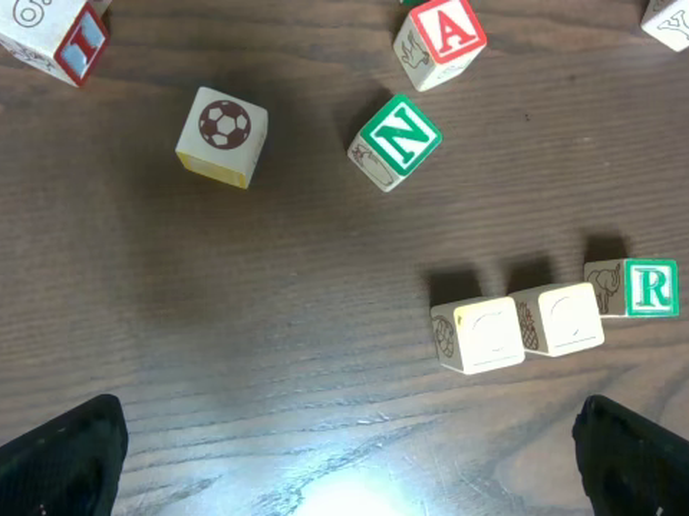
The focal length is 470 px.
<question>Checking: how far is the spot at pixel <112, 248> from my camera right now?</question>
<answer>about 21.1 centimetres</answer>
<question>What distance separates the spot at pixel <504, 303> from the spot at pixel <2, 283>?</question>
<answer>about 22.1 centimetres</answer>
<question>How far does the camera sit from the spot at pixel <2, 283>?</question>
<answer>about 20.2 centimetres</answer>
